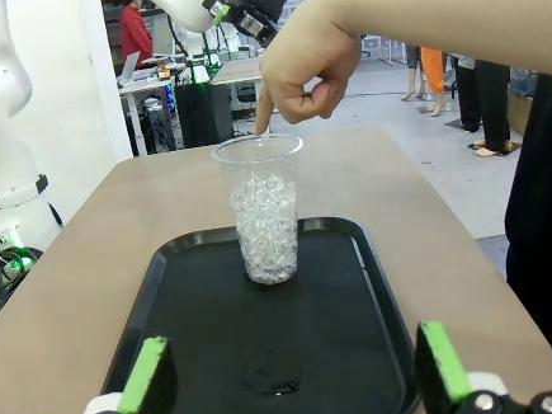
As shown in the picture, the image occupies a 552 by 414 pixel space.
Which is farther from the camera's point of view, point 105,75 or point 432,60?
point 432,60

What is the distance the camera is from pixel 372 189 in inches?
26.02

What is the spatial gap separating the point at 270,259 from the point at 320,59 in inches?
8.10

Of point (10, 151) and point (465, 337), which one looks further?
point (10, 151)

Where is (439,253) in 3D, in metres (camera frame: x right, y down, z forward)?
(0.178, 0.050, 0.479)

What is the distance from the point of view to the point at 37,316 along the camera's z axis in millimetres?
474

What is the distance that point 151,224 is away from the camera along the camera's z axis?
66.5 centimetres

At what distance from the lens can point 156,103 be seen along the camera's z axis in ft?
12.241

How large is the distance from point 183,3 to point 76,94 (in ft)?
4.155

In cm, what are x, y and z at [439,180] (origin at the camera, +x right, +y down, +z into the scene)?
(106.2, -16.4, 287.3)

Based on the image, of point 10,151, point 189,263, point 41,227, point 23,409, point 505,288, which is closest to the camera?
point 23,409

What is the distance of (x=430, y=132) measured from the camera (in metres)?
3.763

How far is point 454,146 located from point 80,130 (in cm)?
268.7

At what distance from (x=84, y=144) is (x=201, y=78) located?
4.017 ft

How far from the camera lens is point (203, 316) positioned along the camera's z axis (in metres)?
0.442

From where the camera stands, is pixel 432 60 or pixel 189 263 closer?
pixel 189 263

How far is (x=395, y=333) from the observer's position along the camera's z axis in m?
0.375

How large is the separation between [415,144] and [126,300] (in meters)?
3.360

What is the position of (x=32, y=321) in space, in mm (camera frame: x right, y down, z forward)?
(-275, 133, 466)

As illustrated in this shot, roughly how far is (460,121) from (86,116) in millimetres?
3285

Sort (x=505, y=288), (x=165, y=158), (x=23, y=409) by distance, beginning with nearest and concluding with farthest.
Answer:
(x=23, y=409) → (x=505, y=288) → (x=165, y=158)

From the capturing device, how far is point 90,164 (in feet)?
6.312

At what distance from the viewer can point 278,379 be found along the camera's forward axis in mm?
353
